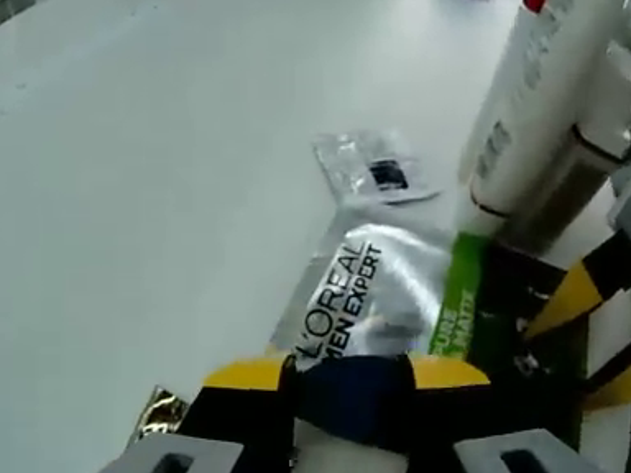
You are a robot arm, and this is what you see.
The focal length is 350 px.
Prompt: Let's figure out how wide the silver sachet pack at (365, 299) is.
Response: Close to 2.6 inches.

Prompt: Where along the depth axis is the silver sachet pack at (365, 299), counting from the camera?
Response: Estimated at 6.1 inches.

